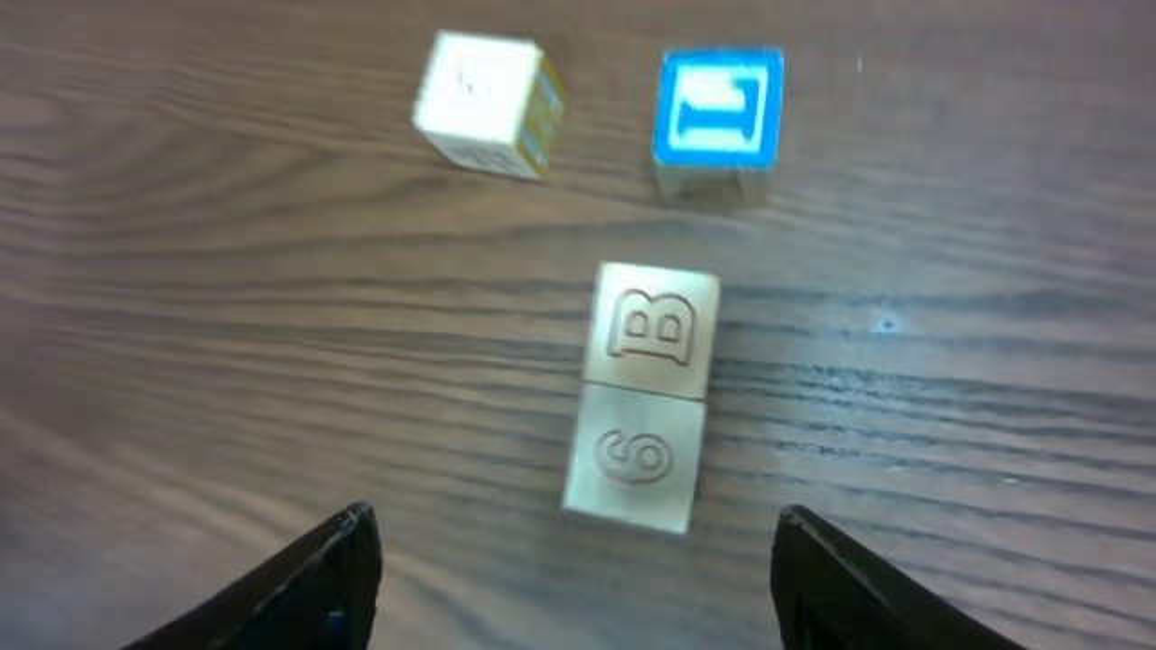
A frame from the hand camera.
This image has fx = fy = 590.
1. For a viewer looking at a mirror reflection of this photo, which item sits on the left-hand side, the blue-faced cube at <719, 83> or the goldfish-printed cream block at <492, 96>?
the blue-faced cube
2. Suppose the image is a map with north at the bottom. Is the blue-faced cube at <719, 83> north of the pale block at <633, 479>?
no
3. Swiping on a touchscreen showing this image from the blue-faced cube at <719, 83> straight over to the goldfish-printed cream block at <492, 96>, would the swipe go right or left?
left
